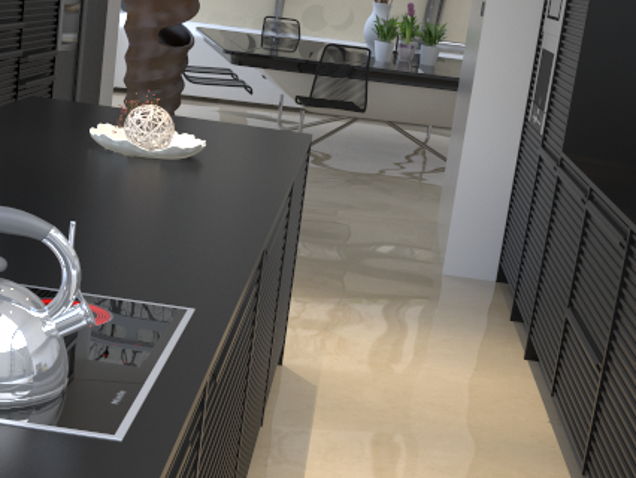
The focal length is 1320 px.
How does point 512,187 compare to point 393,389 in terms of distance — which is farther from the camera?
point 512,187

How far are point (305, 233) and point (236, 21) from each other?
646 centimetres

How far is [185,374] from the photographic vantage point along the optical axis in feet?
6.09

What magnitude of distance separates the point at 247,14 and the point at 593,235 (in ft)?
30.9

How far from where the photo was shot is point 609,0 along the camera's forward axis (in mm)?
5090

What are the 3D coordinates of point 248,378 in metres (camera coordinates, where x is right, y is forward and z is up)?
(-0.15, 2.90, -0.31)

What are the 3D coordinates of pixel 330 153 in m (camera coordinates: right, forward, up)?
(0.10, 10.65, 0.68)

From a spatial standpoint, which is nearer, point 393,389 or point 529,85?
point 393,389

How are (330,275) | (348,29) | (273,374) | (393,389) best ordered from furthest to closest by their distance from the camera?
1. (348,29)
2. (330,275)
3. (393,389)
4. (273,374)

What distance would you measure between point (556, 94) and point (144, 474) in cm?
441

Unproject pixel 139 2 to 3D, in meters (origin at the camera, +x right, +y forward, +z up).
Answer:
(-1.12, 8.39, 1.48)

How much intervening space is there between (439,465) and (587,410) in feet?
1.57

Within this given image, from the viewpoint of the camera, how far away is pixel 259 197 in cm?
331

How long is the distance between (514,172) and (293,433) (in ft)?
9.42

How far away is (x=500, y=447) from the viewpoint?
14.1 feet

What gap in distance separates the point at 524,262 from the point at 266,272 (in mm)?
2927

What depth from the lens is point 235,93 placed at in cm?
1302

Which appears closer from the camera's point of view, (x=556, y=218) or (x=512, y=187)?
(x=556, y=218)

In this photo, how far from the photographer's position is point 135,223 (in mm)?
2815

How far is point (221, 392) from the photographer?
2276mm

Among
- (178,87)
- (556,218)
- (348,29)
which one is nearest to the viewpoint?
(556,218)

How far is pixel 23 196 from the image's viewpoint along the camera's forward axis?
2.94 metres

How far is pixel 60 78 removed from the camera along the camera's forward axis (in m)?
6.78
